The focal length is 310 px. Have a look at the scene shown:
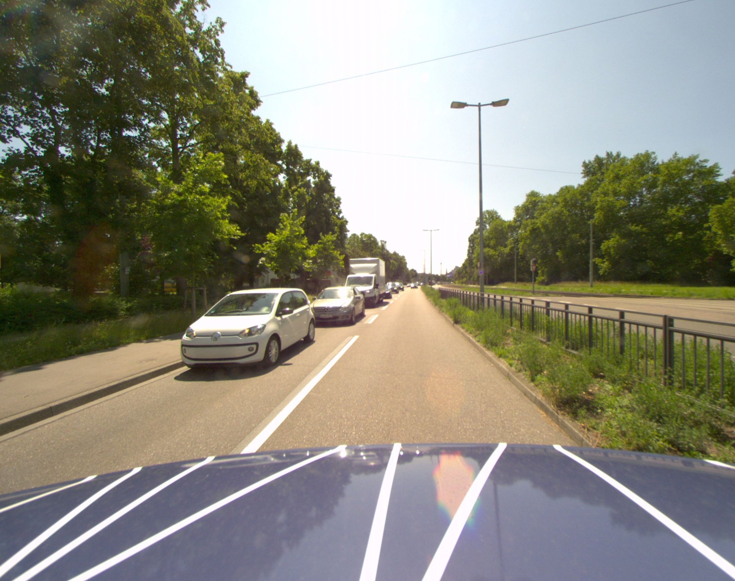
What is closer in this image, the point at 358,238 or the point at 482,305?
the point at 482,305

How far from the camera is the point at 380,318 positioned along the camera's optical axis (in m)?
14.4

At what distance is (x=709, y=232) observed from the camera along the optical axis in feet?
128

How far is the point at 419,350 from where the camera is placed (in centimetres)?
738

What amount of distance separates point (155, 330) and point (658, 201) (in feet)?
220

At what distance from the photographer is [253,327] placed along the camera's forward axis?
6.00 m

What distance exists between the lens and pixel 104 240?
43.0 ft

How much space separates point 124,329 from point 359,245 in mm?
56075

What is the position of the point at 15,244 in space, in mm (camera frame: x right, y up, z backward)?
(-45393, 5974, -45361)

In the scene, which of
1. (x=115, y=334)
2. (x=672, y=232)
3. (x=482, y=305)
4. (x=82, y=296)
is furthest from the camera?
(x=672, y=232)

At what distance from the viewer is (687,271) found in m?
41.9

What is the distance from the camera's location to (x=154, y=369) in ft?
21.3

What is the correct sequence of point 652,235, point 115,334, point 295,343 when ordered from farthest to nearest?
point 652,235 → point 115,334 → point 295,343

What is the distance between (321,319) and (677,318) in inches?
571

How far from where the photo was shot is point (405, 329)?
10.9 metres

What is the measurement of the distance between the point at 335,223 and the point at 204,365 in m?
37.5

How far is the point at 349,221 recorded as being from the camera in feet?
143

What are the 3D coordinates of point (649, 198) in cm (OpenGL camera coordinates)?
(4774, 1560, -4791)

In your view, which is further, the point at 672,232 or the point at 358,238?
the point at 358,238

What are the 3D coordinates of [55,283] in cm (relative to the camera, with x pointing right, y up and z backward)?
(-5497, 124, -6136)

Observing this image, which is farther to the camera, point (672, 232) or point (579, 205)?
point (579, 205)

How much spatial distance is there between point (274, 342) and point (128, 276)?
561 inches

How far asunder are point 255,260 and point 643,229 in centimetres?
5726
